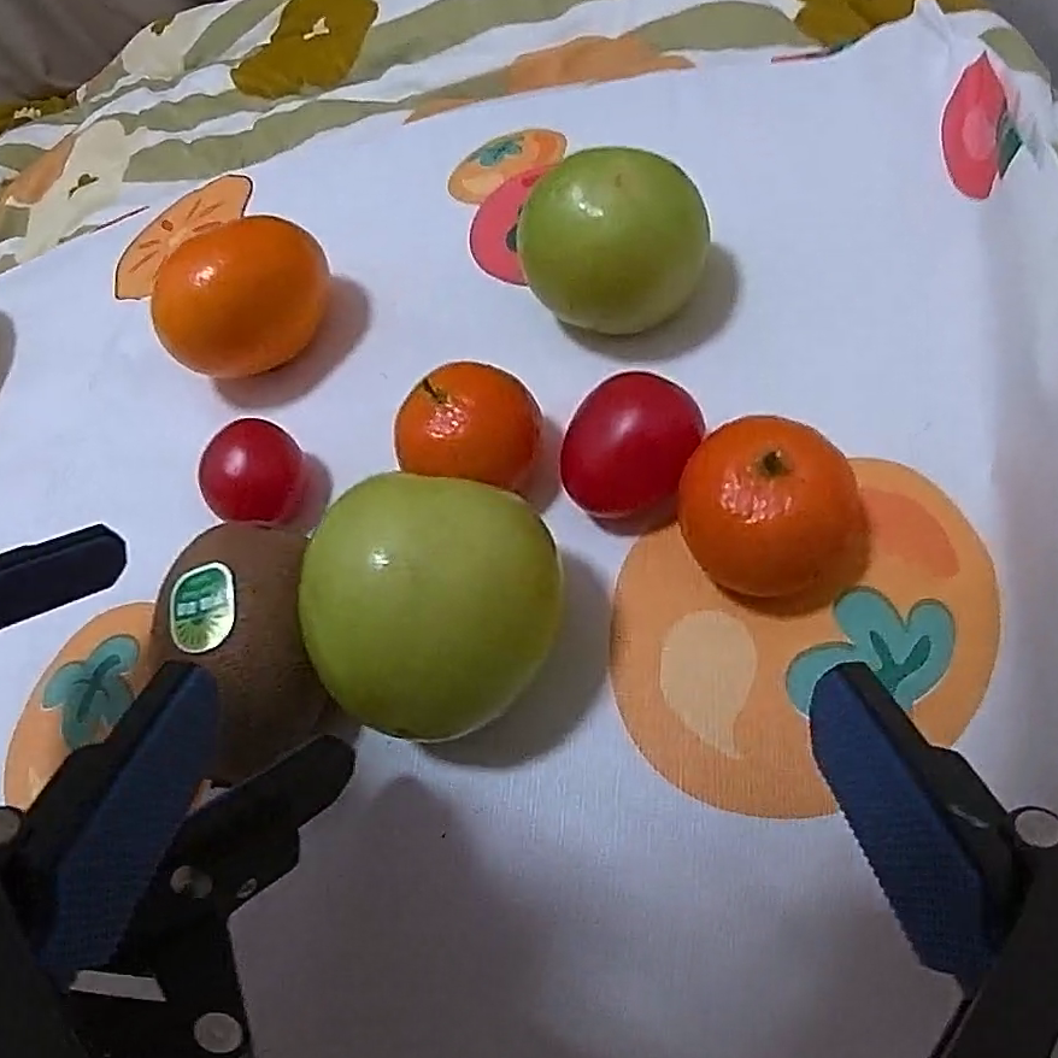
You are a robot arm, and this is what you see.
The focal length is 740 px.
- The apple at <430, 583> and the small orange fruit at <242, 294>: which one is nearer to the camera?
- the apple
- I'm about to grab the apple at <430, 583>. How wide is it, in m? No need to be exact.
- Just about 0.05 metres.
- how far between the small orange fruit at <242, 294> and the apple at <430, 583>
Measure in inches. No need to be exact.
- About 5 inches, straight-line.
